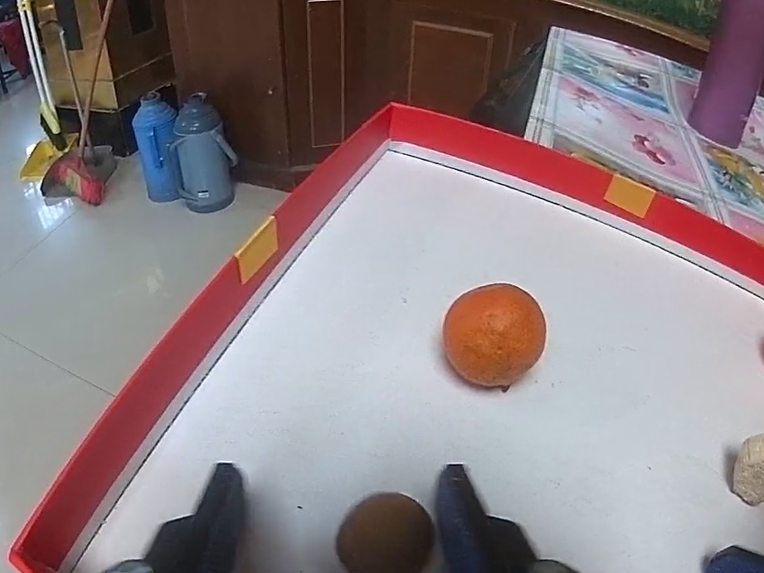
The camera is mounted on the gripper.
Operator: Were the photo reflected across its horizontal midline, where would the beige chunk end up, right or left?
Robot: Right
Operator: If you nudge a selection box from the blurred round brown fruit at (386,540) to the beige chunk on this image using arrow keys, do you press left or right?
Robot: Right
